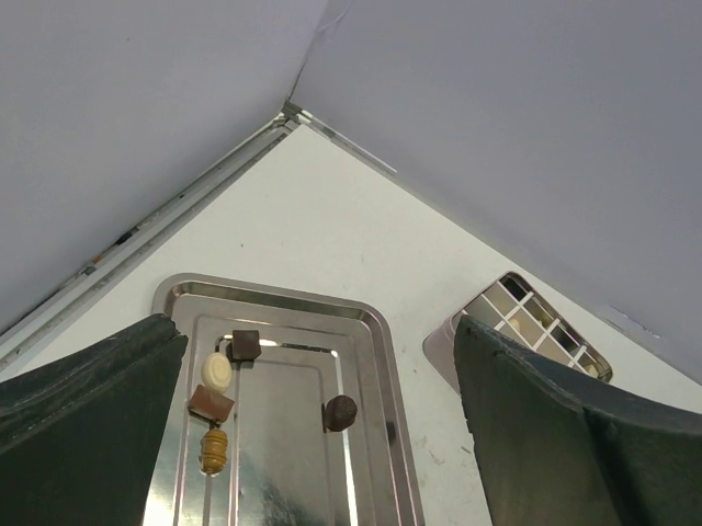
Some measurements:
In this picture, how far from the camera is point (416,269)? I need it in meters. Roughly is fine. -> Point (416,269) sits about 0.65m away.
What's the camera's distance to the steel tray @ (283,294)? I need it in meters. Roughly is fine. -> It's 0.52m away.
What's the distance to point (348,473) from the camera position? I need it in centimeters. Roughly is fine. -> About 43cm.
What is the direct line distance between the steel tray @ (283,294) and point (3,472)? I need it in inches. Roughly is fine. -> ~18in
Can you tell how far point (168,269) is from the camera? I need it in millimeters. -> It's about 488mm away.
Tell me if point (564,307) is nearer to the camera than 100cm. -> yes
